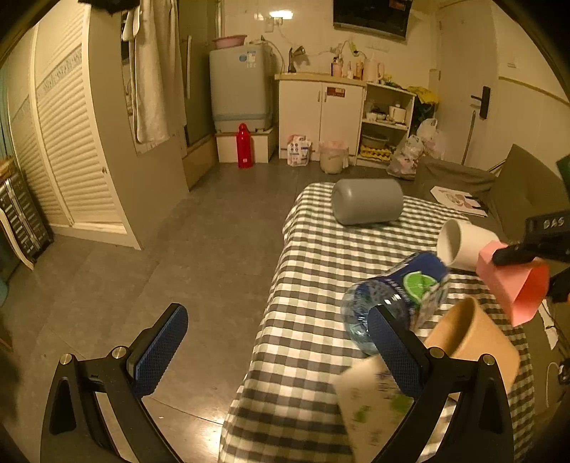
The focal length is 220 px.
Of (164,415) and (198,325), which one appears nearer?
(164,415)

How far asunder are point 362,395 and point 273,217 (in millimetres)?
1119

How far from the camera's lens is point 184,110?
1118mm

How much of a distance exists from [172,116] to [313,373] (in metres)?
1.360

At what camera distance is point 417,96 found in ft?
4.338

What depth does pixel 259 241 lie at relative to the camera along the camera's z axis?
1069 millimetres

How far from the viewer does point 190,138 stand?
141.3 centimetres

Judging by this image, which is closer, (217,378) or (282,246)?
(217,378)

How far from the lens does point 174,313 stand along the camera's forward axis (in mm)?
91

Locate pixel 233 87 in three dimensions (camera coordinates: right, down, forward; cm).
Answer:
(-34.8, -124.9, 139.9)

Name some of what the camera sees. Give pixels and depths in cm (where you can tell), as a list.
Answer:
- table (306,285): 24.0 cm
- white cup (463,248): 20.9 cm
- grey cup (367,207): 29.0 cm
- blurred printed paper cup (371,402)
- blue plastic bottle (395,296): 14.9 cm
- tan paper cup (470,342)

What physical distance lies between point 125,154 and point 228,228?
67.1cm

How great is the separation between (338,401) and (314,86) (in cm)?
189.8

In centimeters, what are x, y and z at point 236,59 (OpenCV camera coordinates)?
(-31.3, -142.6, 122.7)

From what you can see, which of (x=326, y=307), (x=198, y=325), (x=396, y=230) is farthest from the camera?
(x=198, y=325)

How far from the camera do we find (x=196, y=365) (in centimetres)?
61.8

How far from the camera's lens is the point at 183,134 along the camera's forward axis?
4.236 feet

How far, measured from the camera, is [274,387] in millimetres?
157
